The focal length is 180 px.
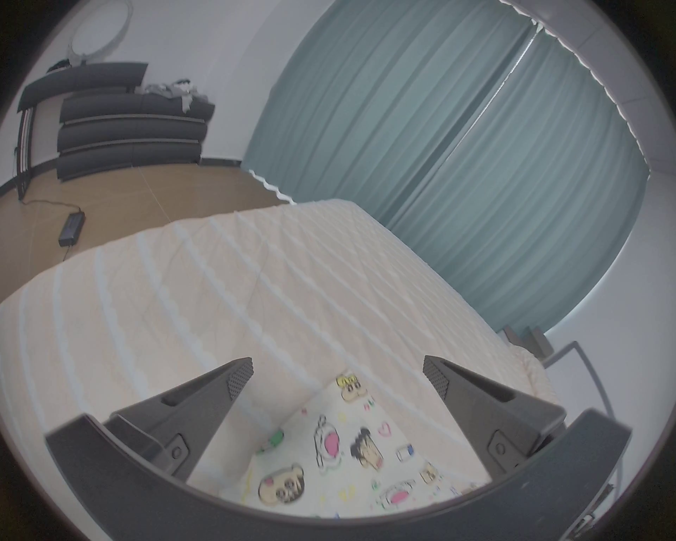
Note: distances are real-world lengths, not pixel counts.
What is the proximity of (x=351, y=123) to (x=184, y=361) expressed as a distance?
1573 millimetres

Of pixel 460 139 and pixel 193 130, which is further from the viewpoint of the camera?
pixel 193 130

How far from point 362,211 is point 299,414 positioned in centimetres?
97.9

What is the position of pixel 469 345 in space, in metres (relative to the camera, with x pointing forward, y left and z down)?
(0.554, -0.490, 0.278)

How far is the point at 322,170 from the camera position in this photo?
4.497ft

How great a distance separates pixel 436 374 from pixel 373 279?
1.416 feet

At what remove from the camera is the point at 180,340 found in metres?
0.163

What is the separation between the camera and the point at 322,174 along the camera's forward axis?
1.381 m

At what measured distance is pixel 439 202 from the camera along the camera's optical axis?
3.617 feet

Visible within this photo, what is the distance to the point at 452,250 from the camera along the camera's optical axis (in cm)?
118.3

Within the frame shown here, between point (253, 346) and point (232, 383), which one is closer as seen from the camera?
point (232, 383)

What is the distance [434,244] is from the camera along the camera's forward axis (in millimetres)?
1224

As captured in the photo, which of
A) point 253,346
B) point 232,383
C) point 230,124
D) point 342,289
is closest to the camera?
point 232,383

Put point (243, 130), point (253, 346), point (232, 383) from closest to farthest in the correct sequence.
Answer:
point (232, 383) → point (253, 346) → point (243, 130)

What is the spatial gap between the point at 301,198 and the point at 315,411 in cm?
160.8

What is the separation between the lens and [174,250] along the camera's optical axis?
23.4 centimetres

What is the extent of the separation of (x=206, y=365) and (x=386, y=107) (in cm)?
157.7

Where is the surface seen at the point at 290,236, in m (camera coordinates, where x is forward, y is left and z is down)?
(0.439, 0.115, -0.082)

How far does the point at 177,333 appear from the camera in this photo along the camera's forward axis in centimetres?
16.6

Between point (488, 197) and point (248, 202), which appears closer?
point (488, 197)

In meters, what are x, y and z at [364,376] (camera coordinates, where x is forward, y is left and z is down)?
(0.265, -0.044, 0.170)

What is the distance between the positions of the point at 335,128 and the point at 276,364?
1.568m

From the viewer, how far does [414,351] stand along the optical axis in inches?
14.57
